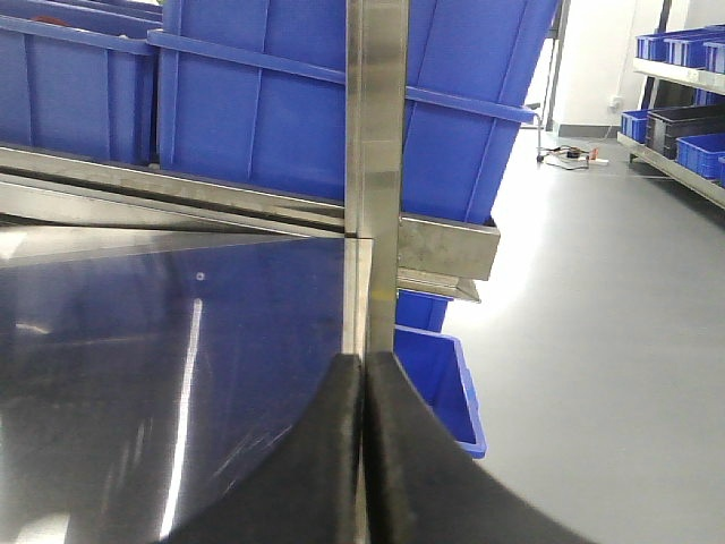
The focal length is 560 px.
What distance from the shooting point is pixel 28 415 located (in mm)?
355

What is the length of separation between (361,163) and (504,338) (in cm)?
154.1

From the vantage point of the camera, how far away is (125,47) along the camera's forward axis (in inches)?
26.43

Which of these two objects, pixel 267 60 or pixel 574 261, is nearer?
pixel 267 60

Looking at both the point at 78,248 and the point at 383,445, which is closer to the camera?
the point at 383,445

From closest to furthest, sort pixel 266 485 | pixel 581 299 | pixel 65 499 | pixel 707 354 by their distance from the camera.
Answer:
pixel 266 485, pixel 65 499, pixel 707 354, pixel 581 299

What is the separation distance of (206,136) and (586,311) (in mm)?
1897

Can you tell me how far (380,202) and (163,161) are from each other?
0.30 metres

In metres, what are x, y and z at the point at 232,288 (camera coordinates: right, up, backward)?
(-0.118, -0.034, -0.533)

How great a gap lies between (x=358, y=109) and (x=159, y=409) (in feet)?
1.25

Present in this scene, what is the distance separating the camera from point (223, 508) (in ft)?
0.21

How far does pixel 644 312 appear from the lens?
7.298ft

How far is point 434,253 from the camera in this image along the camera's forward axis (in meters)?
0.73

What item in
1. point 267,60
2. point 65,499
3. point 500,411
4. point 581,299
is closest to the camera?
point 65,499

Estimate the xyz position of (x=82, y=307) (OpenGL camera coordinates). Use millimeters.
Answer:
(-235, -47, -485)

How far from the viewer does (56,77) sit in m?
0.70

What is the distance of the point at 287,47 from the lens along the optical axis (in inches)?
26.83

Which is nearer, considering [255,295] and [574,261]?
[255,295]

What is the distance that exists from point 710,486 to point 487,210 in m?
1.14

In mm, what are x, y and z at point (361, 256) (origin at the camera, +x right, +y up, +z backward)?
(6, -4, -619)

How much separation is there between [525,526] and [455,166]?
2.270 ft

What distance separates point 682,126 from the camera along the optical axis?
3.56 metres

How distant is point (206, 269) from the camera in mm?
573
